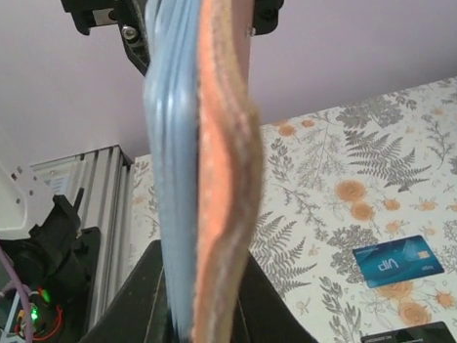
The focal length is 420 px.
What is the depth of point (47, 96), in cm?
76.2
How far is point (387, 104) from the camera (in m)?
0.727
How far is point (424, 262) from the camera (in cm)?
47.7
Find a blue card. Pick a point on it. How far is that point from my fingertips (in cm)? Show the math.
Where the fingertips would meet: at (202, 261), depth ≈ 9.5 cm
Blue card: at (397, 260), depth ≈ 48.7 cm
Forward = object depth − fingertip depth = 48.7 − 9.5 = 39.2 cm
Right of the fingertips ≈ 23.6 cm
Down from the fingertips ≈ 13.9 cm
Distance = √(forward² + right² + down²) = √(39.2² + 23.6² + 13.9²) = 47.8 cm
